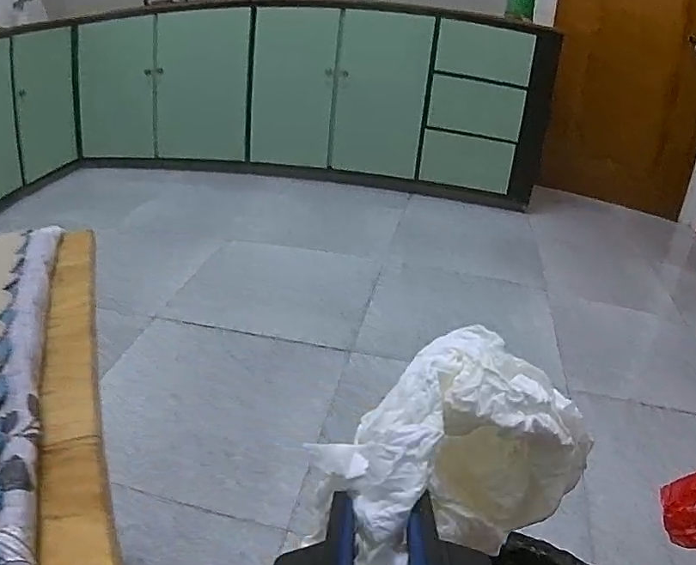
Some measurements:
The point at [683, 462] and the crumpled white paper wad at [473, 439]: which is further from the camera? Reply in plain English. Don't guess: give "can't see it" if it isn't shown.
When the point at [683, 462] and the crumpled white paper wad at [473, 439] are compared by camera distance, the farther is the point at [683, 462].
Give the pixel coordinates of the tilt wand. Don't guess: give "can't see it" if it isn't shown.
can't see it
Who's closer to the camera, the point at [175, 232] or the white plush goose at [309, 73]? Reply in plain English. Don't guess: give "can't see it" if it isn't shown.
can't see it
